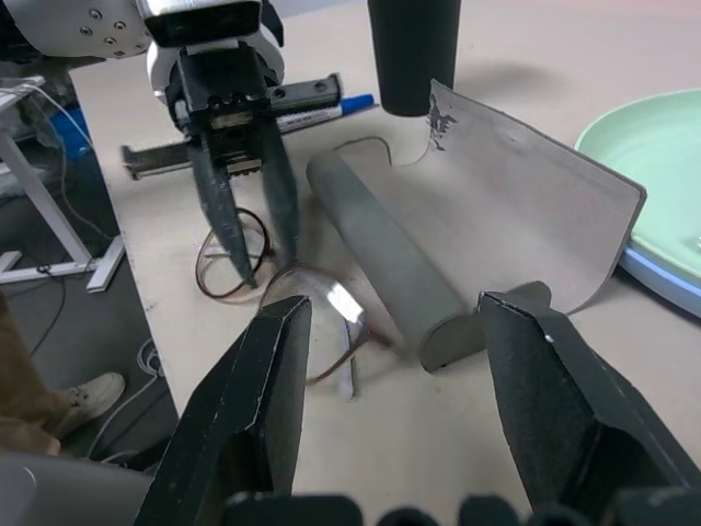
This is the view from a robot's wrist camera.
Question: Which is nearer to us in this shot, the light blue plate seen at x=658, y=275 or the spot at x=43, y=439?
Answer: Going with the light blue plate seen at x=658, y=275.

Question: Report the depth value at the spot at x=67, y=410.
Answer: I'd estimate 0.884 meters.

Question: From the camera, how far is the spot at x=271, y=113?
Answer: That's 0.207 meters.

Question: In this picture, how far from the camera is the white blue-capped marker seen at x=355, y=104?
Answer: It's 0.371 meters away.

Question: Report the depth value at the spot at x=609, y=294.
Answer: It's roughly 0.190 meters from the lens.

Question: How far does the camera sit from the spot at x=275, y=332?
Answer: The camera is 0.077 meters from the spot at x=275, y=332.

